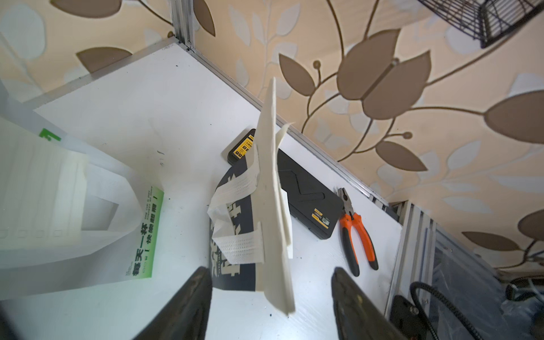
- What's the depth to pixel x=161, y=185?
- 33.0cm
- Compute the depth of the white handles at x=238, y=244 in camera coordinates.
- 18.3cm
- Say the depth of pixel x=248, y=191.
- 18.5cm
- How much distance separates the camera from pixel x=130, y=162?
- 33.2cm
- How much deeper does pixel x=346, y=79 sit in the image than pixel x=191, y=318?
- 30.8cm
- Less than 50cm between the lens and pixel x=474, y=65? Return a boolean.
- True
